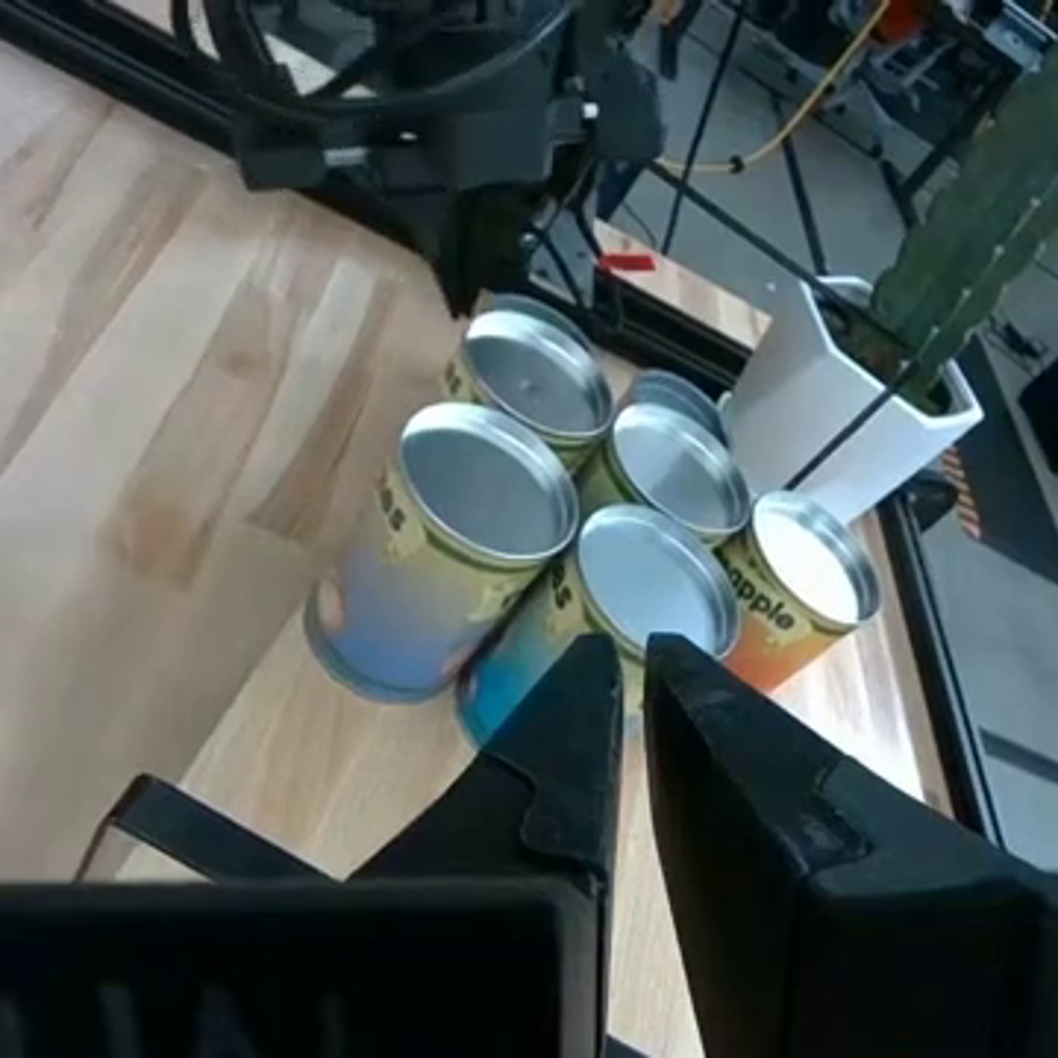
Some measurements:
Judging by the image, how wide do you think the can at (468,518) is? Roughly is fine.
58 mm
How long does the can at (468,518) measure from end to end? Roughly is fine.
112 mm
If you measured from the camera, would the cactus at (1050,145) or the can at (468,518) be closer?
The can
